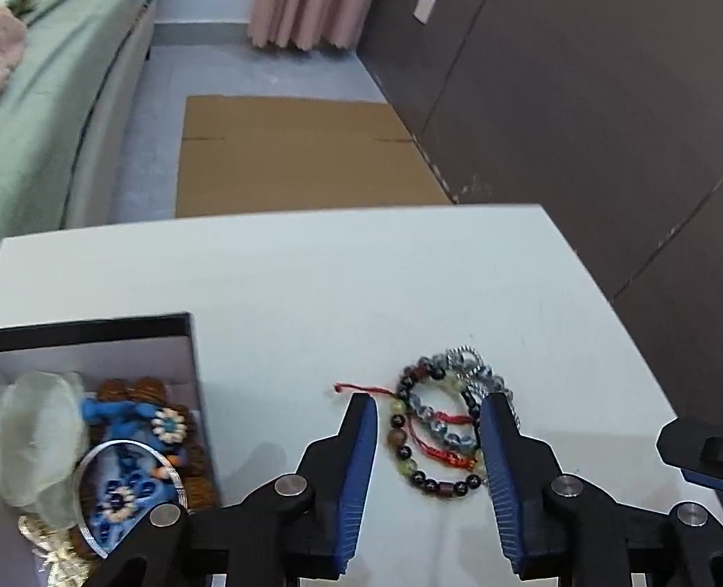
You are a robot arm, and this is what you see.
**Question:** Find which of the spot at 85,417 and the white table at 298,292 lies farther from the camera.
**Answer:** the white table at 298,292

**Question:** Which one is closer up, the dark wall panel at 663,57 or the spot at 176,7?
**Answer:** the dark wall panel at 663,57

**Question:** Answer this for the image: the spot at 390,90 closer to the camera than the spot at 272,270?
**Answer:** no

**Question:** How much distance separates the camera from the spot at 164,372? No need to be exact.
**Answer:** around 17 centimetres

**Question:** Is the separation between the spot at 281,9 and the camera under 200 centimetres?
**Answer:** yes

